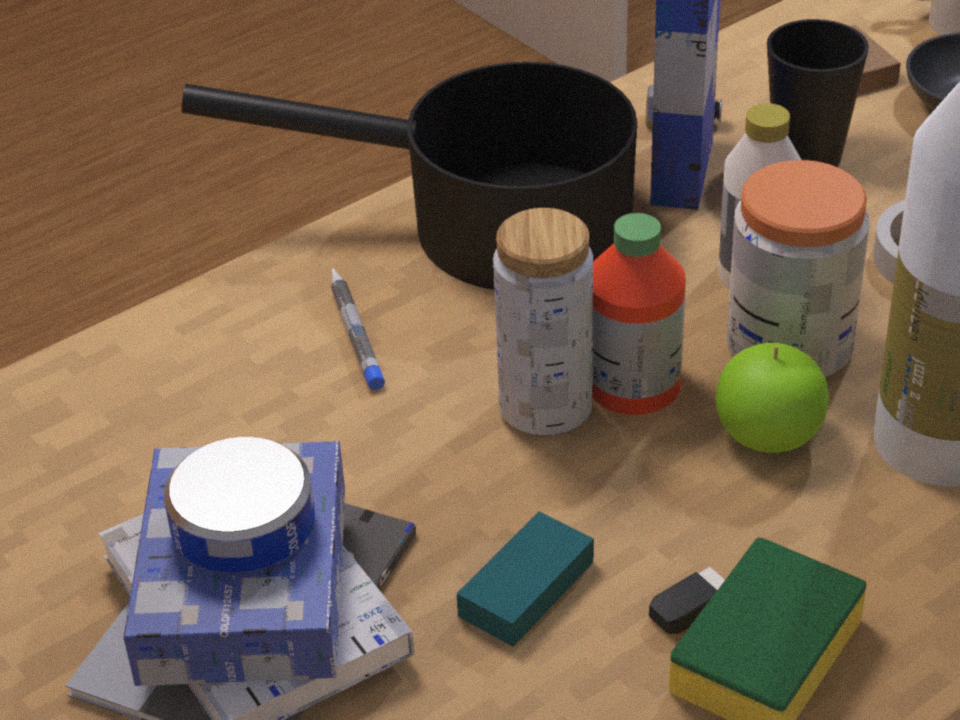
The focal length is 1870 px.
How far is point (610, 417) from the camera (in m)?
1.270
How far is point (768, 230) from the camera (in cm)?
121.6
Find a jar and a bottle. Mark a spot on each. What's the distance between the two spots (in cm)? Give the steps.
Jar: at (799, 261), depth ≈ 121.6 cm
Bottle: at (637, 320), depth ≈ 121.8 cm
Difference across the image ≈ 11.2 cm
Depth difference = 121.8 − 121.6 = 0.2 cm
Straight-line distance = √(difference across the image² + depth difference²) = √(11.2² + 0.2²) = 11.2 cm
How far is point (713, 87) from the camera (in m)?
1.463
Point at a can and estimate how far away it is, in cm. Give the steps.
Position in the image: (239, 505)
Edges: (168, 519), (311, 491)
Apparent size = √((311 − 168)² + (519 − 491)²) = 146 px
Actual size ≈ 8.3 cm
Distance = focal length × actual size / apparent size = 1870 × 8.3 / 146 = 106.3 cm
